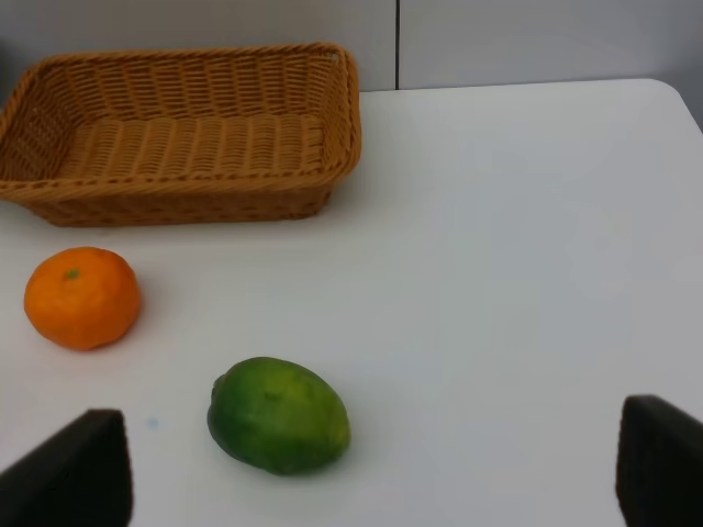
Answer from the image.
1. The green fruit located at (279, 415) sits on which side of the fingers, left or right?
Left
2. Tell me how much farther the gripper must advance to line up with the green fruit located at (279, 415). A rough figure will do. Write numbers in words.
Eight inches
